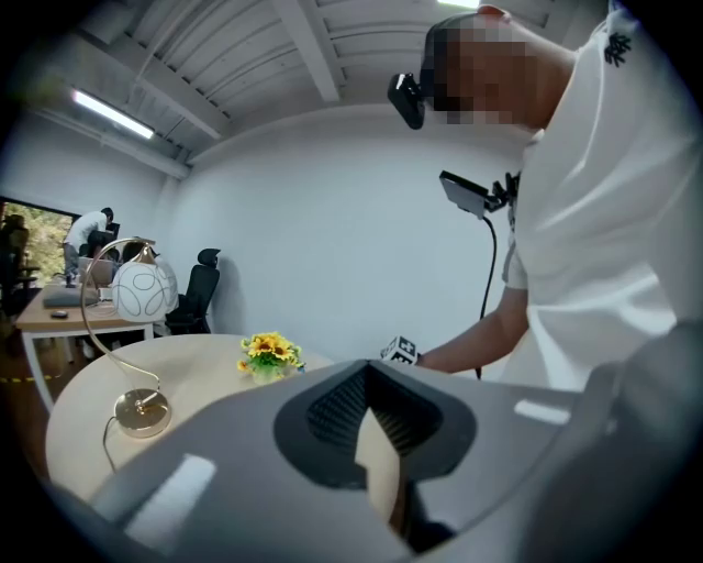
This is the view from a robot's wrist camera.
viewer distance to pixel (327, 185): 1077 millimetres
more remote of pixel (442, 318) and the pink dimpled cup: pink dimpled cup not visible
